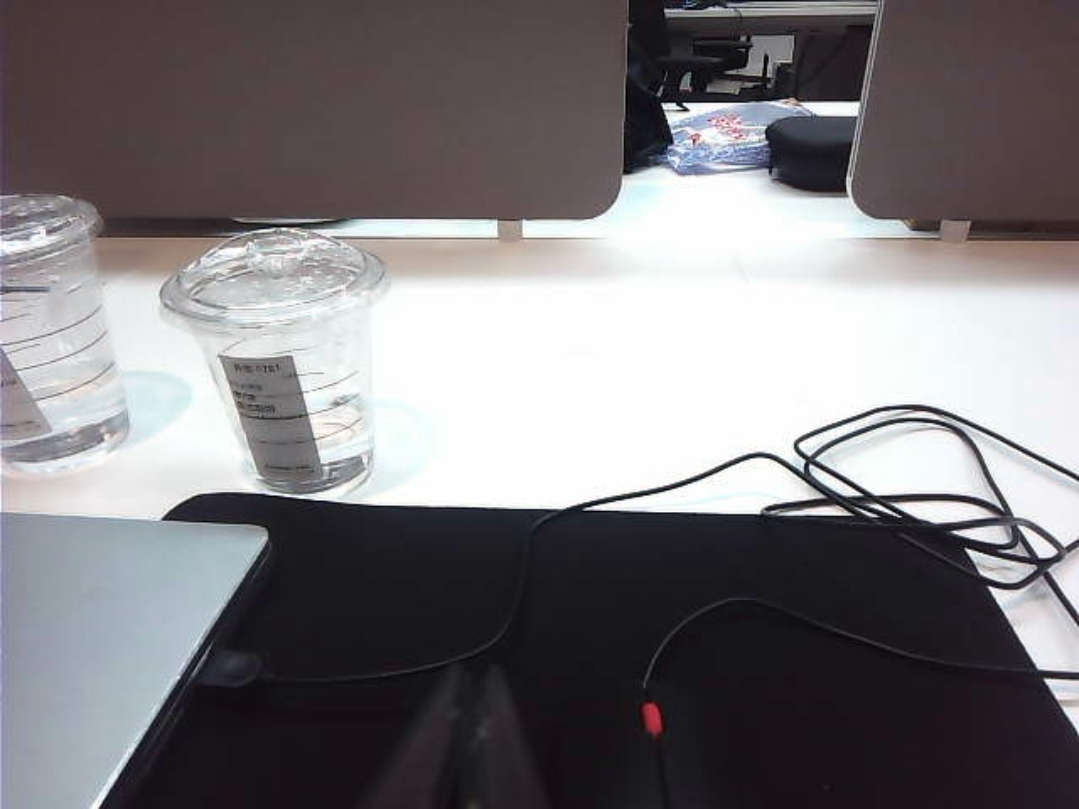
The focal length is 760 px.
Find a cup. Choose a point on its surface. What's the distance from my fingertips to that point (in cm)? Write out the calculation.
Where the fingertips would meet: pixel (477, 700), depth: about 9.6 cm
Cup: pixel (275, 304), depth: about 31.8 cm
Forward = object depth - fingertip depth = 31.8 - 9.6 = 22.2 cm
Right of the fingertips: about -10.4 cm
Down from the fingertips: about -7.8 cm
Total distance = sqrt(forward^2 + right^2 + down^2) = sqrt(22.2^2 + (-10.4)^2 + (-7.8)^2) = 25.7 cm
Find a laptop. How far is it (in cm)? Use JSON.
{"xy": [118, 605], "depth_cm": 28.1}
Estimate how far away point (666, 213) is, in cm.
77.4
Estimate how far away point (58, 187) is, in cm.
69.5
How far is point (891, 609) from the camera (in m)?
0.299
